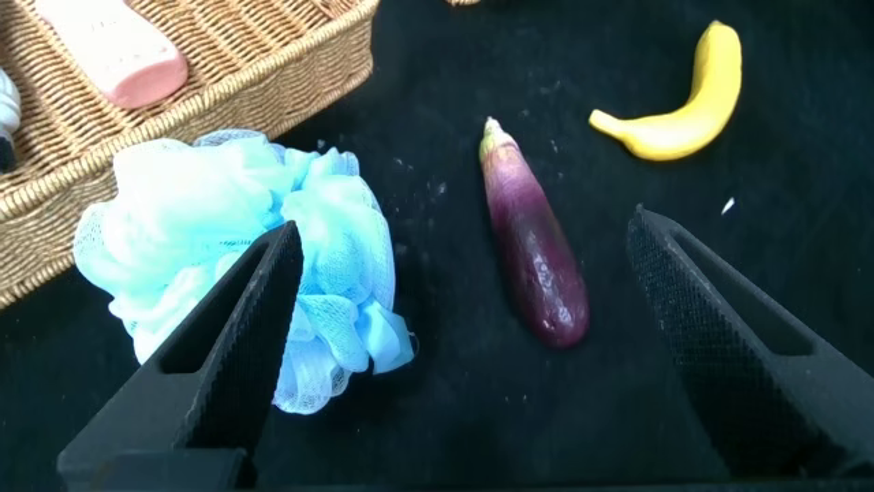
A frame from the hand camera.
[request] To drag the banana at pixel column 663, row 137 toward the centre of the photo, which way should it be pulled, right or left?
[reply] left
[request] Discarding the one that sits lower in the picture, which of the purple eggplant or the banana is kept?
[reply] the banana
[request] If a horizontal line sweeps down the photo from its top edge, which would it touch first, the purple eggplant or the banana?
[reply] the banana
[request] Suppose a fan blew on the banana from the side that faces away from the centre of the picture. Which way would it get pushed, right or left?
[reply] left
